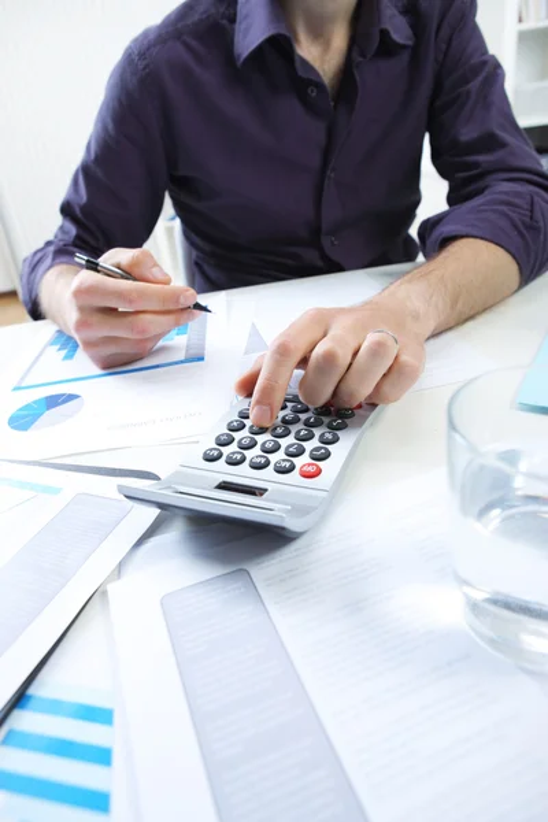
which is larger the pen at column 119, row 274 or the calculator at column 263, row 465 the calculator
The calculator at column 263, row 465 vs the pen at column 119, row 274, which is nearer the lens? the calculator
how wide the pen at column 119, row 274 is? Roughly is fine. around 1 cm
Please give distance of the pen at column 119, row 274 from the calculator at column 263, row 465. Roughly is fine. around 27 cm
